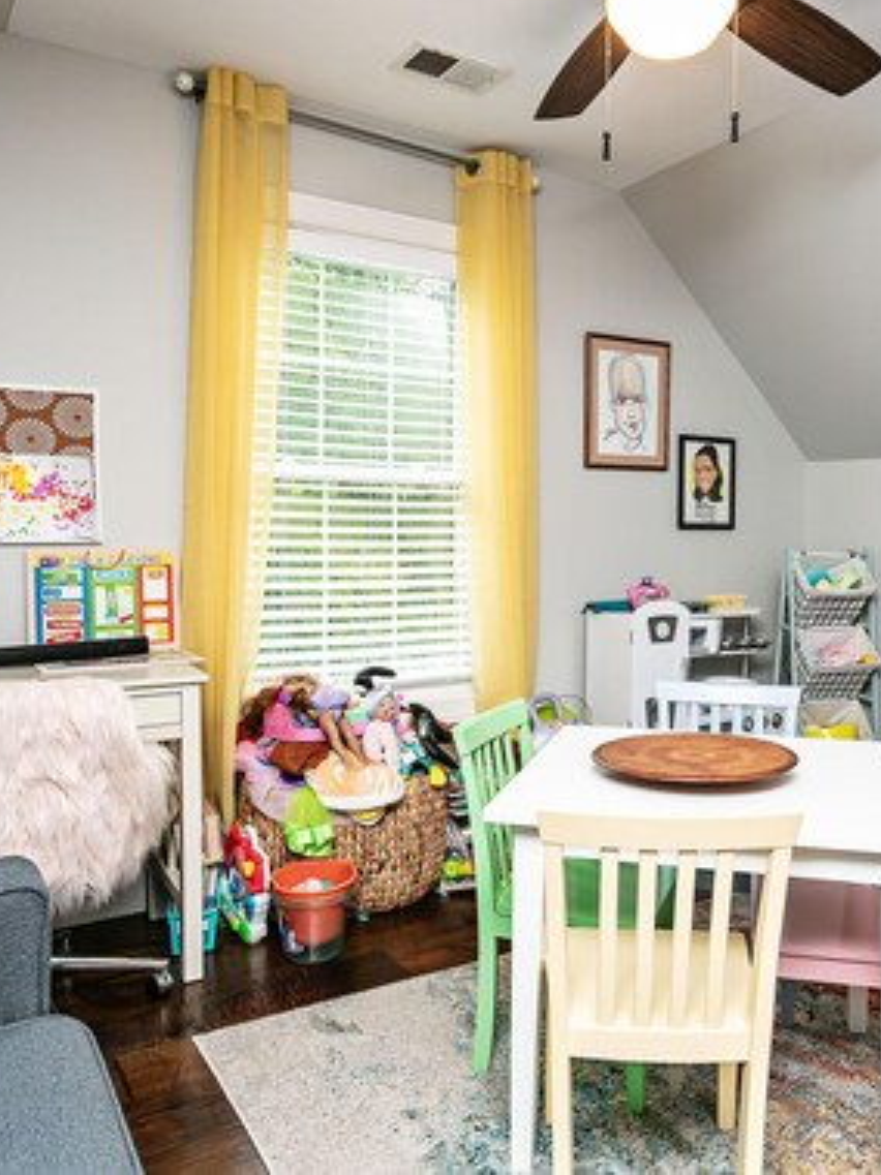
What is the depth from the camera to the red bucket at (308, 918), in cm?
270.9
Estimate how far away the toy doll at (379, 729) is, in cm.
313.1
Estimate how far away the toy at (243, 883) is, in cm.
284.6
